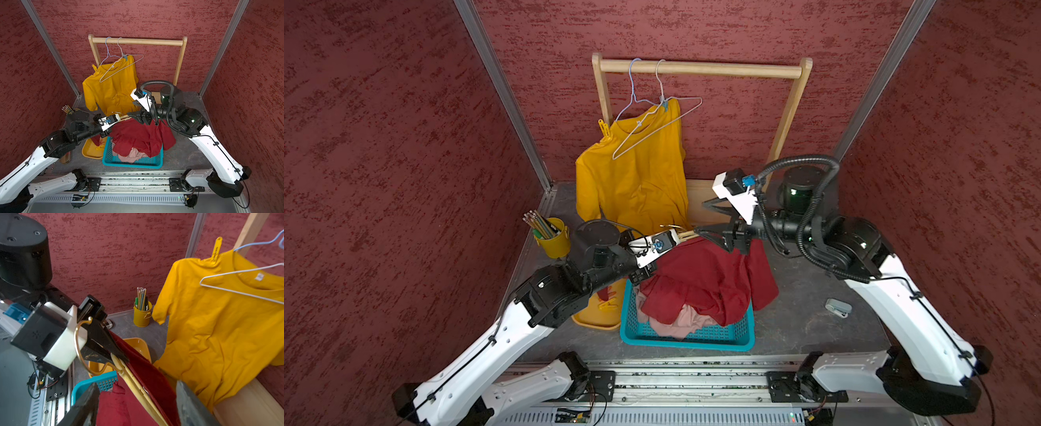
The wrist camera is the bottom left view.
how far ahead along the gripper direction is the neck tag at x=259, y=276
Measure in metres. 0.274 metres
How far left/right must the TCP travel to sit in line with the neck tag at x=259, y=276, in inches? 12.1 inches right
